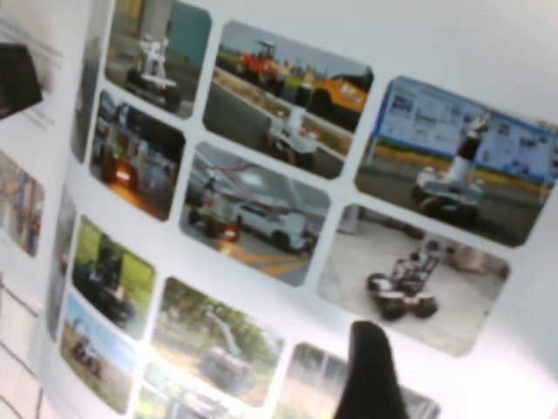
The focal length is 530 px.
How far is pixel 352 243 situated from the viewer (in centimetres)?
12.9

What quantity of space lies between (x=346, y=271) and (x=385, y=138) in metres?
0.03

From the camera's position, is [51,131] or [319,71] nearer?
[319,71]

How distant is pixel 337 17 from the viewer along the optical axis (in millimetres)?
118

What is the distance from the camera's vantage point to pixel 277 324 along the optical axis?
5.61 inches

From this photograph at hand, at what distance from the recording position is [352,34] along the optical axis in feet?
0.38

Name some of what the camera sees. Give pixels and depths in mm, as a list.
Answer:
- photos (254, 219): 137 mm

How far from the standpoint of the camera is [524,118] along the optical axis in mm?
107

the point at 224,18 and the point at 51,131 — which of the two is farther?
the point at 51,131

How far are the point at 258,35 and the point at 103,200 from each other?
0.240 ft

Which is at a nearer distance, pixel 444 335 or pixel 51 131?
pixel 444 335

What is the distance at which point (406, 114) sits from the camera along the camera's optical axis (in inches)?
4.57

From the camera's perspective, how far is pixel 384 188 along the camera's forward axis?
122 millimetres

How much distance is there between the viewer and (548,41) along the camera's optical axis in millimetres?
102

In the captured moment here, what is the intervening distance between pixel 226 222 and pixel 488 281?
0.217 ft

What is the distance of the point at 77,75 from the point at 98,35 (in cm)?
5.9

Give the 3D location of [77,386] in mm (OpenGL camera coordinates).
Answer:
(-71, -59, -190)

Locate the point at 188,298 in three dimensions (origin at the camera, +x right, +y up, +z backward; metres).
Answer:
(-0.026, -0.023, -0.153)
